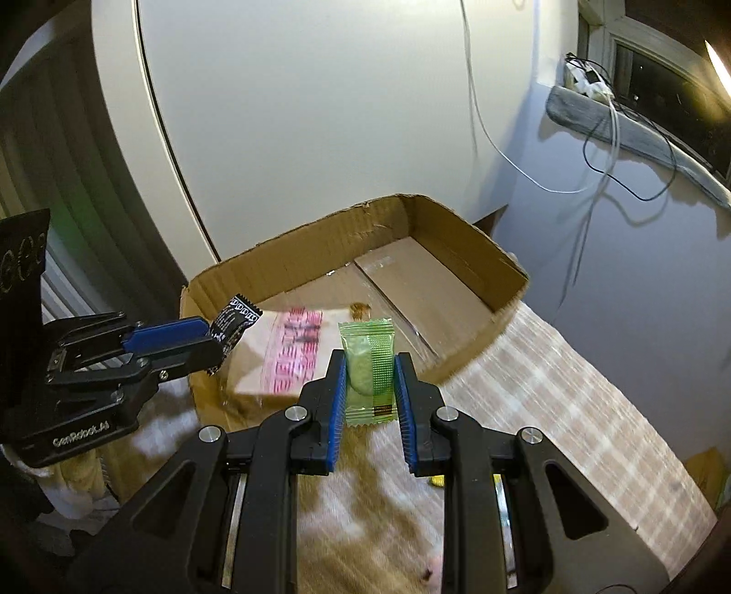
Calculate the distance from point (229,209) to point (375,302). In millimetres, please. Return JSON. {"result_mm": 173}
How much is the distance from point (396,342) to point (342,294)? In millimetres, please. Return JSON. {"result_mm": 77}
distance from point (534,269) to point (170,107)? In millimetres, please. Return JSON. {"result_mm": 775}
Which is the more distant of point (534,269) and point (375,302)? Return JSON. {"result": "point (534,269)"}
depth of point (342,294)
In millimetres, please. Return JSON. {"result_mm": 279}
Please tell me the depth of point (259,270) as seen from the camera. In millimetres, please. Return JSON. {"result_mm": 257}
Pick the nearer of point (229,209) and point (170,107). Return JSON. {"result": "point (170,107)"}
